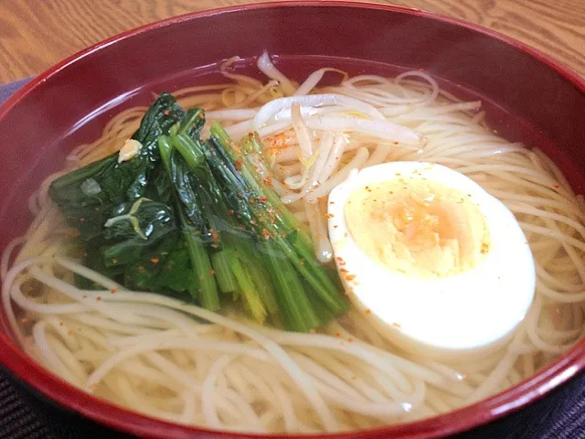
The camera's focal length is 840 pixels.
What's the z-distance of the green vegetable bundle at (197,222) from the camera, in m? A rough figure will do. It's 0.20 m away.
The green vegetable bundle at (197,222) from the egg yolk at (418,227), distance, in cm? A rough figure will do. My estimate is 5 cm.
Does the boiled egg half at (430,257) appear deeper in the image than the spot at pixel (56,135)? No.
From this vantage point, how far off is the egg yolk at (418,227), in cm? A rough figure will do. It's about 19 cm away.
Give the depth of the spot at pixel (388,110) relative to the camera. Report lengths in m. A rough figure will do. 0.25 m, roughly.
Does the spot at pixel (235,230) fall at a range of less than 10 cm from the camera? No.
